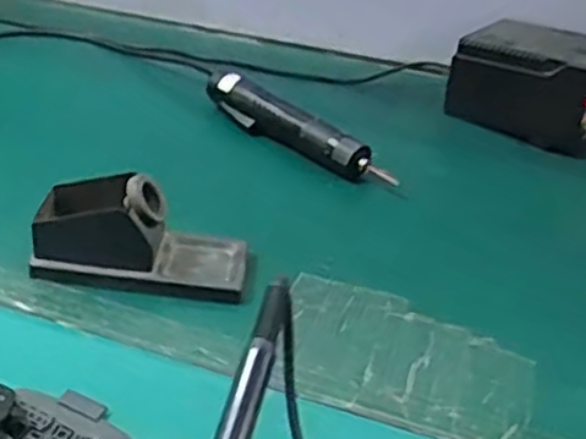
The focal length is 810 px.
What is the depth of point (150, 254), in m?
0.552
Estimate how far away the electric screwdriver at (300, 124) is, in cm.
77.2
